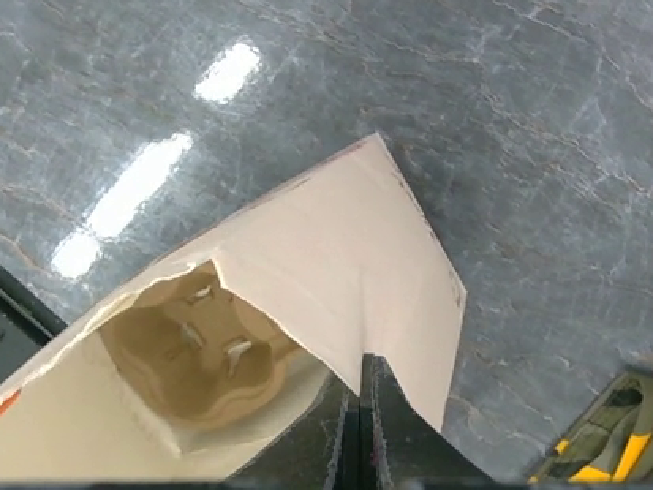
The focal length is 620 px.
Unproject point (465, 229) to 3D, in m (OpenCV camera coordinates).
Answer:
(0.095, -0.010, 0.416)

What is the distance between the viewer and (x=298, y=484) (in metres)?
0.074

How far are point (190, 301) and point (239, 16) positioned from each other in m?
0.189

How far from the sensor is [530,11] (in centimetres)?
39.6

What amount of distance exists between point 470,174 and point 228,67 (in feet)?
0.575

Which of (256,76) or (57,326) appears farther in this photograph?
(57,326)

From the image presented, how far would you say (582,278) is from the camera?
0.412 metres

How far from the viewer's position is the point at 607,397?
1.366 feet

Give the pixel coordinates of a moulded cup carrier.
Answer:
(207, 358)

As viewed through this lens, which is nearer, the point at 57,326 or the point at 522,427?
the point at 522,427

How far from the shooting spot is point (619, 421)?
41.4 cm

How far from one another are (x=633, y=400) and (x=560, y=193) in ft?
0.511

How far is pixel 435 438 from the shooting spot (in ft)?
0.295

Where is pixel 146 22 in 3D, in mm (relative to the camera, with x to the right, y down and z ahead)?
(-118, -145, 422)

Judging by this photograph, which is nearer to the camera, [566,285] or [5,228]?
[566,285]

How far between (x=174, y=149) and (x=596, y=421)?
13.74 inches

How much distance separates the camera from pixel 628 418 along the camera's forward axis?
0.409m

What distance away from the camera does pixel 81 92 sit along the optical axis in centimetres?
43.2
